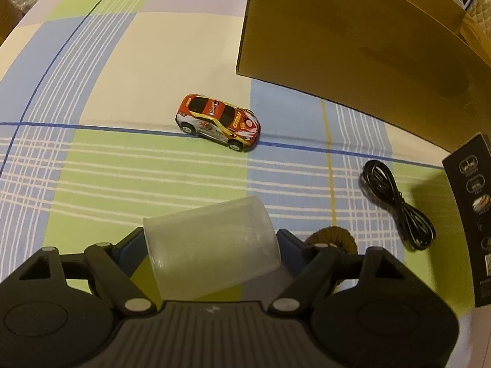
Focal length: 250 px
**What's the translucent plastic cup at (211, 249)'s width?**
I'd estimate 4.7 centimetres.

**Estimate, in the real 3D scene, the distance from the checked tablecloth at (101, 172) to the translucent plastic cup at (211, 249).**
Looks like 10.5 centimetres.

